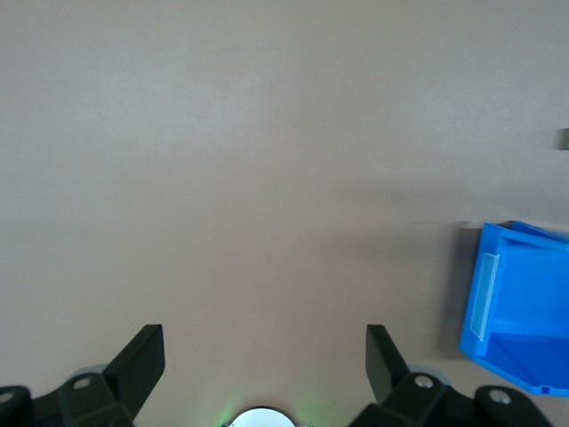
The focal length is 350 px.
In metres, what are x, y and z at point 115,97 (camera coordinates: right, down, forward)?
(-0.301, -0.210, 0.598)

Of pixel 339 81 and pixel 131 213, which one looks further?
pixel 131 213

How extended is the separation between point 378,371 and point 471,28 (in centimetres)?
61.8

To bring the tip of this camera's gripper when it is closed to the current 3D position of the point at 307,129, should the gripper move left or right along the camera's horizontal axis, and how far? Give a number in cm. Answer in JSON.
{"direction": "right", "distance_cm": 4.5}

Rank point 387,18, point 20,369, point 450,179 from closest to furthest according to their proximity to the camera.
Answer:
point 387,18, point 450,179, point 20,369

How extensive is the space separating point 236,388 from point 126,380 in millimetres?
666

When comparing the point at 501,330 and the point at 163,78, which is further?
the point at 501,330

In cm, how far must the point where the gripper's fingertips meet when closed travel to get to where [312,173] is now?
47.3

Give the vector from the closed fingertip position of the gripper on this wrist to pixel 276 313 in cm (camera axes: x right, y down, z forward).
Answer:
(-1.1, 12.5, 50.7)

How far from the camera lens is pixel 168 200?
2.076ft

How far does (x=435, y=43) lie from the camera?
0.560 metres

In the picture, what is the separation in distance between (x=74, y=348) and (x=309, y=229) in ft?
1.792

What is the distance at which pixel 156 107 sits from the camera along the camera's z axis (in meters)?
0.599

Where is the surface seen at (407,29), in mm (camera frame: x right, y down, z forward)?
(197, -306, 558)

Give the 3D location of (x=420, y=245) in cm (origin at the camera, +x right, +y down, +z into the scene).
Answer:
(24.5, 5.3, 63.3)

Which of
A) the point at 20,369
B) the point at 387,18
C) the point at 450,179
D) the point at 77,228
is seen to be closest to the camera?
the point at 387,18

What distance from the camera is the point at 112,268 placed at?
66.5 centimetres

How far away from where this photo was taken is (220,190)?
0.625 metres

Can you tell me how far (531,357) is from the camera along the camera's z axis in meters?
0.600

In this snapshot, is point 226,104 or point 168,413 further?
point 168,413

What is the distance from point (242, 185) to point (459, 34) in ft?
1.440

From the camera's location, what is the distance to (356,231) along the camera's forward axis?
0.632 metres

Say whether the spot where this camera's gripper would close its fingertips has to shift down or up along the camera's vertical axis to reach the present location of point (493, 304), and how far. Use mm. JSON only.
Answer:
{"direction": "down", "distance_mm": 85}

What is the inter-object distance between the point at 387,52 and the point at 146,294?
62.0 cm

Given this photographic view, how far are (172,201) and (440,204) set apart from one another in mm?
485

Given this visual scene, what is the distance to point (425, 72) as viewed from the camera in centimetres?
57.0

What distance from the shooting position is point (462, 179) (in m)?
0.605
